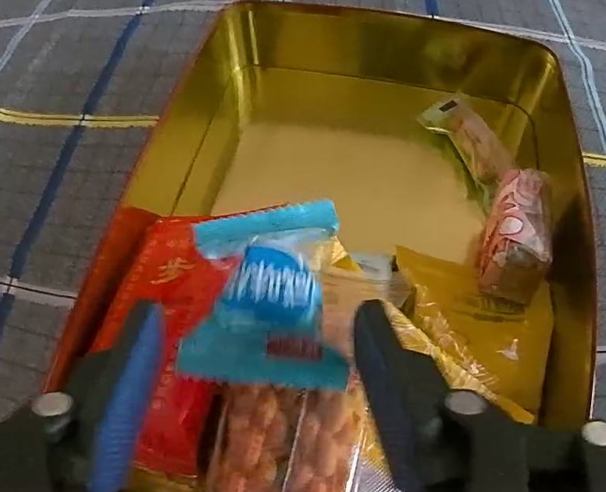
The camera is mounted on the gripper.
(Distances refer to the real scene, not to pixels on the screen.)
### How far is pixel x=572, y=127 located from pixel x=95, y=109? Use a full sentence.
The actual distance between pixel x=572, y=127 and pixel x=95, y=109 is close to 25.6 centimeters.

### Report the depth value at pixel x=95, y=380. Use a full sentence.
Along the camera's viewing axis, pixel x=95, y=380 is 8.3 centimeters out.

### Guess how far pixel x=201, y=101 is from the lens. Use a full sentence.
From where the picture was taken, pixel x=201, y=101 is about 22.2 centimeters away.

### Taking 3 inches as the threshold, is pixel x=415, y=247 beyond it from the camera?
yep

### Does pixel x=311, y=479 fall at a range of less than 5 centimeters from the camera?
nope

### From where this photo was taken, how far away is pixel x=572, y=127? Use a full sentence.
Pixel x=572, y=127 lies at roughly 18.0 centimeters from the camera.

